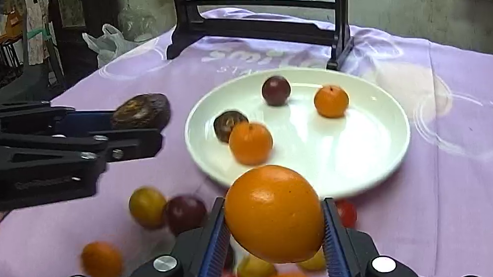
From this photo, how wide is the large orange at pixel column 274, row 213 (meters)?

0.035

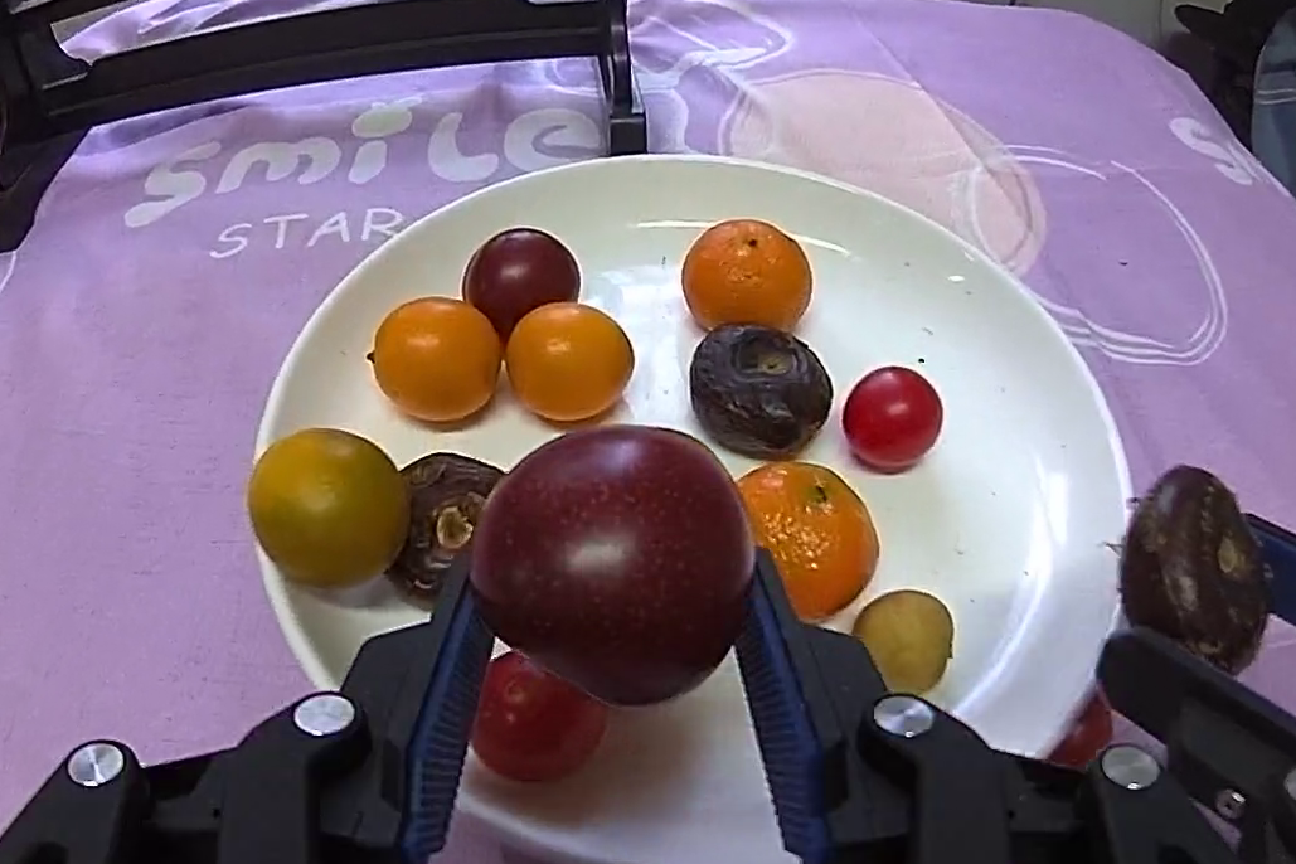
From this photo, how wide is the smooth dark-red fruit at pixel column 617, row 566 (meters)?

0.038

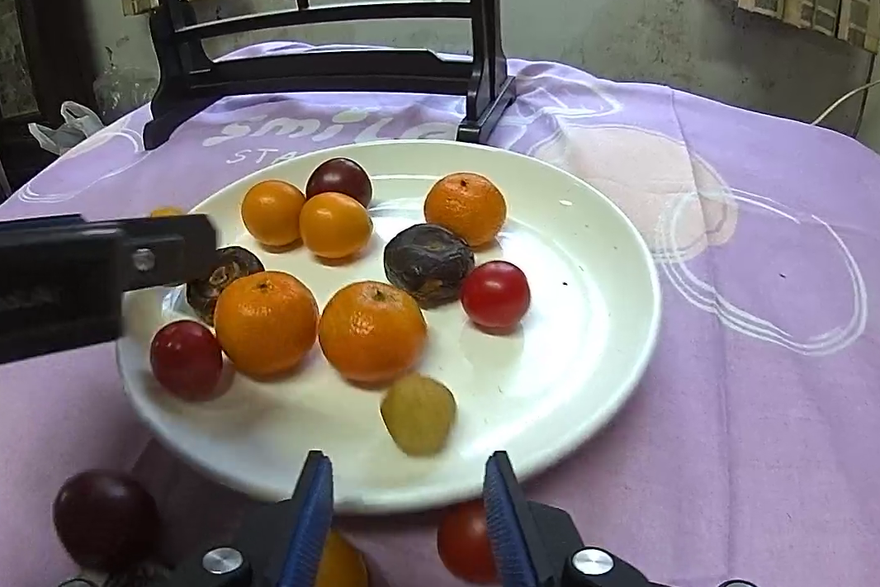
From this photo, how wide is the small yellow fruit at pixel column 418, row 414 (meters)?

0.031

